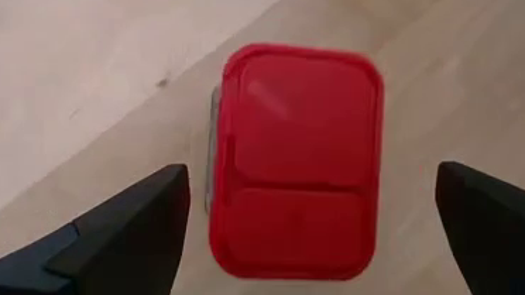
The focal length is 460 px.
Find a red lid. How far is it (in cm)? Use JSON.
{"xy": [295, 160], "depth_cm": 12.6}
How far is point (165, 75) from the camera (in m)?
0.203
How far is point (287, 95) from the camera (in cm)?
12.6
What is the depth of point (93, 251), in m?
0.064
